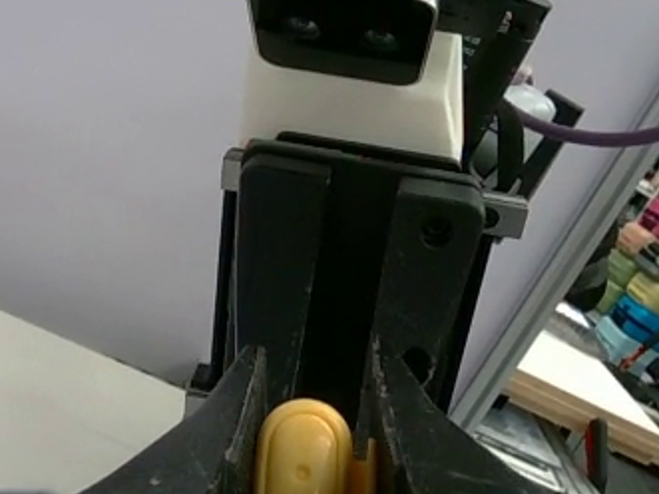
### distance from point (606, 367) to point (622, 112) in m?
0.740

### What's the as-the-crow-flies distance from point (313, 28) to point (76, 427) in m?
0.547

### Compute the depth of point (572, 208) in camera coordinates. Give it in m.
0.834

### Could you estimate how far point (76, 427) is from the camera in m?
0.645

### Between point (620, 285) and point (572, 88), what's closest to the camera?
point (572, 88)

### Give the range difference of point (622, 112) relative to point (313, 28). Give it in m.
0.633

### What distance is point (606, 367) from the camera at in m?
1.427

